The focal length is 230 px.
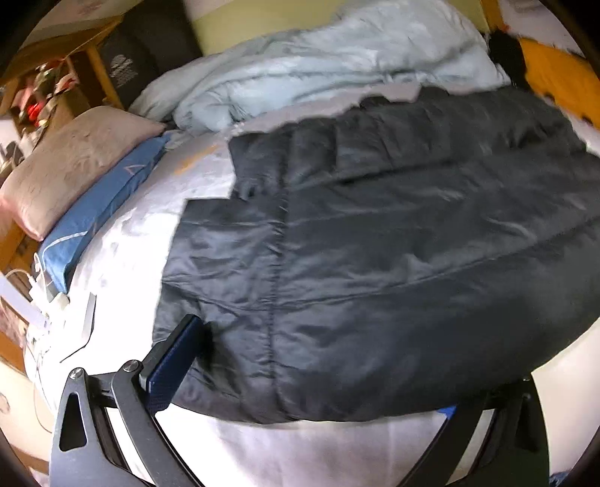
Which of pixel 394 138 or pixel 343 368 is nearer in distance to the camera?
pixel 343 368

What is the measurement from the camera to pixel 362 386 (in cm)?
6.5

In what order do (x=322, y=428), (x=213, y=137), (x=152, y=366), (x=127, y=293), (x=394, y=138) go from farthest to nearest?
(x=213, y=137), (x=127, y=293), (x=394, y=138), (x=322, y=428), (x=152, y=366)

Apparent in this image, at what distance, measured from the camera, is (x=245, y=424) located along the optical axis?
94 mm

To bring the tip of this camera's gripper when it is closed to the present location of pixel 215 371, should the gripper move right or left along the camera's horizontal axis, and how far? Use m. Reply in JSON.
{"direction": "left", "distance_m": 0.038}

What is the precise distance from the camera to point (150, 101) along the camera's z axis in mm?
590

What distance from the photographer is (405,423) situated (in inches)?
2.82

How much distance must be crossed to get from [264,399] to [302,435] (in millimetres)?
34

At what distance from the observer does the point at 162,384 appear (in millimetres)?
61

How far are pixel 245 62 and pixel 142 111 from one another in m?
0.468

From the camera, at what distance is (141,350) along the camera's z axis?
143mm

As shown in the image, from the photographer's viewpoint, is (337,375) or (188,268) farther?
(188,268)

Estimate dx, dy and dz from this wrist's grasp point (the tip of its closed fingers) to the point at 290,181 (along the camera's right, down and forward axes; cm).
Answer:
(-0.7, -8.8, 4.6)

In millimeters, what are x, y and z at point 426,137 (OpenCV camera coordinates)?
(109, -95, 157)

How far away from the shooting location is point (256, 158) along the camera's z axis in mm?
199

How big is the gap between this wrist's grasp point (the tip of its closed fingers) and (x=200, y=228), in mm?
78

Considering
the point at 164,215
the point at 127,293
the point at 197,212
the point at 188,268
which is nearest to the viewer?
the point at 188,268

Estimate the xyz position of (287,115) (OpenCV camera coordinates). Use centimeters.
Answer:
(-2.7, -32.0, 48.4)

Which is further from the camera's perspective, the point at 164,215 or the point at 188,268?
the point at 164,215

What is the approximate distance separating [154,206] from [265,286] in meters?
0.360

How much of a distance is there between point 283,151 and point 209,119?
1.719ft

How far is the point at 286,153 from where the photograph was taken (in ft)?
0.631

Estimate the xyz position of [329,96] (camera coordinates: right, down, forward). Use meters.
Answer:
(0.082, -0.410, 0.515)

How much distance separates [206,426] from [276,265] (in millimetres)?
104

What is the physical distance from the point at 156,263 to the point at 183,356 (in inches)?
6.92

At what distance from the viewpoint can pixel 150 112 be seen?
61.5 centimetres

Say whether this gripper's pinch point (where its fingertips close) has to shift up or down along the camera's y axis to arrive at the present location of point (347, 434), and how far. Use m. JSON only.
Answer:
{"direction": "down", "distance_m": 0.049}
